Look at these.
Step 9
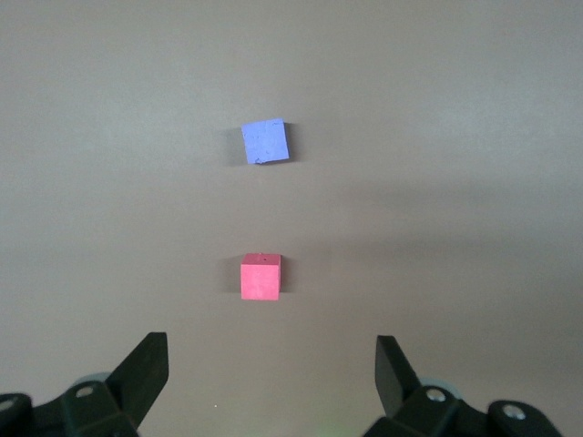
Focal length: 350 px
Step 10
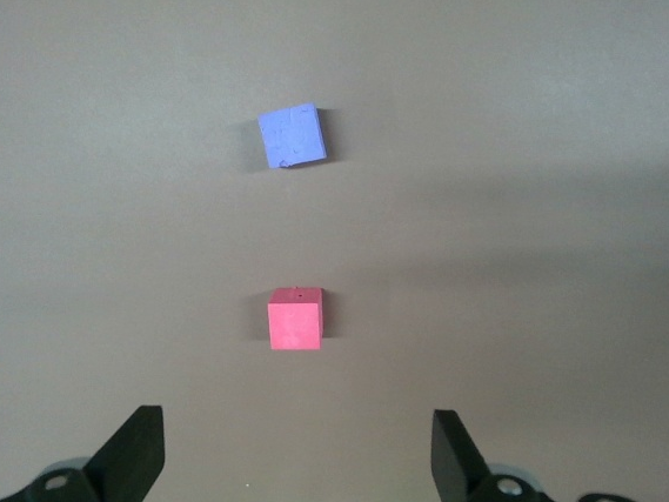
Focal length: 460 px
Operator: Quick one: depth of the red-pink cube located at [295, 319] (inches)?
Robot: Approx. 21.2 inches
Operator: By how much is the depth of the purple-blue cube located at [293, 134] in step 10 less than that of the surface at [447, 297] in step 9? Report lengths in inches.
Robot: 5.1 inches
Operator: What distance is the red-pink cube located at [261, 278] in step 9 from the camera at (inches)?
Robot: Approx. 22.1 inches
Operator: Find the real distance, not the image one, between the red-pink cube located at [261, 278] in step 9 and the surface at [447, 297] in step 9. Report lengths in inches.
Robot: Approx. 13.1 inches
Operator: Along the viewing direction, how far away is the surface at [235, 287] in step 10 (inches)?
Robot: Approx. 23.4 inches
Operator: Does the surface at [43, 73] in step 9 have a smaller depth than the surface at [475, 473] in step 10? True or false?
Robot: False
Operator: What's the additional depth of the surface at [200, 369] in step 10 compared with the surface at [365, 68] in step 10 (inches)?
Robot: Approx. 3.5 inches
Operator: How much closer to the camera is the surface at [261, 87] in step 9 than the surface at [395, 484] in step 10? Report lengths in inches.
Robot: 3.4 inches
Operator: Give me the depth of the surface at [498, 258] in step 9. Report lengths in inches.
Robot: Approx. 24.0 inches
